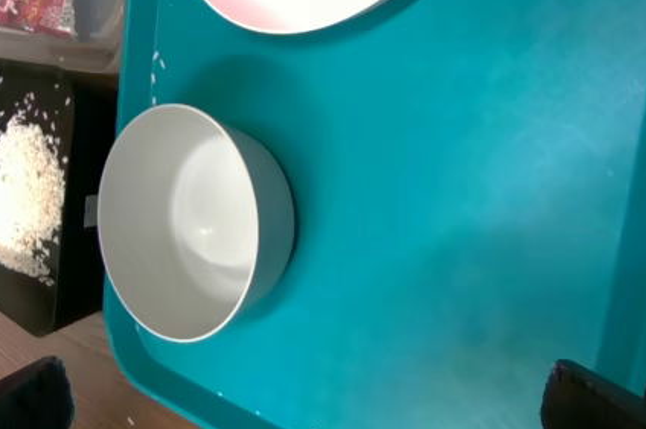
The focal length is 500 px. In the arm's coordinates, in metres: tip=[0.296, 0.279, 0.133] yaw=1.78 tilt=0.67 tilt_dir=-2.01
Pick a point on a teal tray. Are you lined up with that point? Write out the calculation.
Teal tray: pixel (477, 122)
Spot straight below the gripper: (480, 275)
Error right in the picture ≈ -0.003 m
Error up in the picture ≈ 0.065 m
Picture right, in the arm's axes = (cos(yaw), sin(yaw)) = (cos(1.78), sin(1.78)) = (-0.208, 0.978)
Picture up, in the arm's axes = (-sin(yaw), cos(yaw)) = (-0.978, -0.208)
Move = error right × picture right + error up × picture up = -0.003 × (-0.208, 0.978) + 0.065 × (-0.978, -0.208) = (-0.063, -0.016) m
Goal = tip + move = (0.296, 0.279) + (-0.063, -0.016) = (0.233, 0.263) m
Distance to move = √((-0.063)² + (-0.016)²) = 0.065 m
Lined up (within 0.02 m)? 0.065 ≥ 0.02, so no
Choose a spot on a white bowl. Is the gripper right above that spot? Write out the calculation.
White bowl: pixel (195, 198)
Spot straight below the gripper: (480, 275)
Error right in the picture ≈ -0.166 m
Error up in the picture ≈ 0.030 m
Picture right, in the arm's axes = (cos(yaw), sin(yaw)) = (cos(1.78), sin(1.78)) = (-0.208, 0.978)
Picture up, in the arm's axes = (-sin(yaw), cos(yaw)) = (-0.978, -0.208)
Move = error right × picture right + error up × picture up = -0.166 × (-0.208, 0.978) + 0.030 × (-0.978, -0.208) = (0.005, -0.169) m
Goal = tip + move = (0.296, 0.279) + (0.005, -0.169) = (0.301, 0.110) m
Distance to move = √(0.005² + (-0.169)²) = 0.169 m
Lined up (within 0.02 m)? 0.169 ≥ 0.02, so no
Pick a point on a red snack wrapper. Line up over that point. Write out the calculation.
Red snack wrapper: pixel (32, 0)
Spot straight below the gripper: (480, 275)
Error right in the picture ≈ -0.313 m
Error up in the picture ≈ 0.172 m
Picture right, in the arm's axes = (cos(yaw), sin(yaw)) = (cos(1.78), sin(1.78)) = (-0.208, 0.978)
Picture up, in the arm's axes = (-sin(yaw), cos(yaw)) = (-0.978, -0.208)
Move = error right × picture right + error up × picture up = -0.313 × (-0.208, 0.978) + 0.172 × (-0.978, -0.208) = (-0.103, -0.342) m
Goal = tip + move = (0.296, 0.279) + (-0.103, -0.342) = (0.193, -0.063) m
Distance to move = √((-0.103)² + (-0.342)²) = 0.357 m
Already lined up (within 0.02 m)? 0.357 ≥ 0.02, so no
